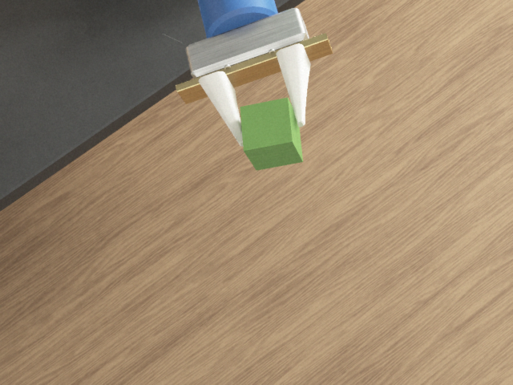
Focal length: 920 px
I need to know which is nearer the camera, the block at (271, 134) or pixel (254, 324). Answer in a sentence.
The block at (271, 134) is the nearer one.
Figure out whether pixel (454, 118) or pixel (288, 54) is nearer the camera. Answer in a sentence.
Pixel (288, 54) is closest.
Distance from camera: which is greater, pixel (287, 301) or pixel (327, 42)? Answer in a sentence.
The more distant is pixel (287, 301).
From where this photo was taken, how far away is pixel (341, 4) (cm)? Tell me briefly.
Close to 188.6 centimeters.
Depth of pixel (260, 62) from the viewer (cm)? Tell me briefly.
65.8 centimeters.
How far is the block at (271, 134) from pixel (327, 42) (cm)? Tell me briefly.
8.3 centimeters
So how far is pixel (454, 118) from pixel (254, 324) (cm)? Tell me briefly.
56.5 centimeters
